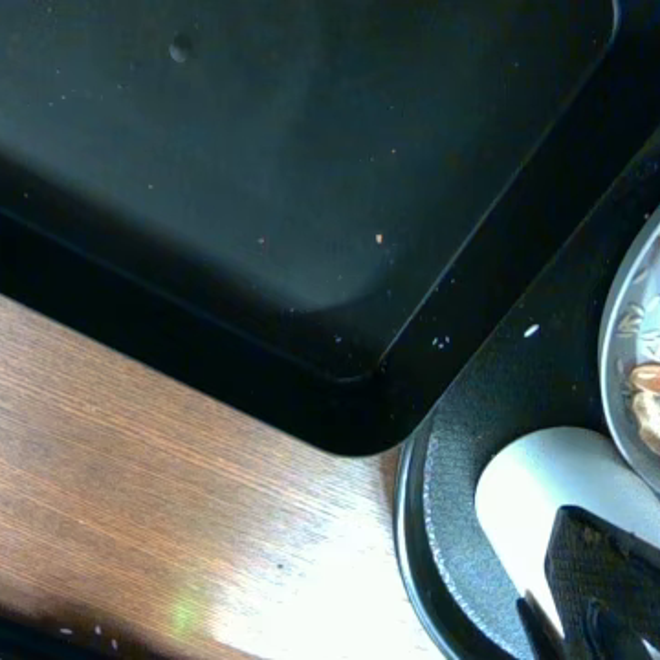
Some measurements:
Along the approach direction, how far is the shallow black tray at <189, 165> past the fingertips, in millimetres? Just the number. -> 152
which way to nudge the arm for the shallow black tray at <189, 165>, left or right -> left
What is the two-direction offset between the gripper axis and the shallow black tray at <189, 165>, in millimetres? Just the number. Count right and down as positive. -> -26, -31
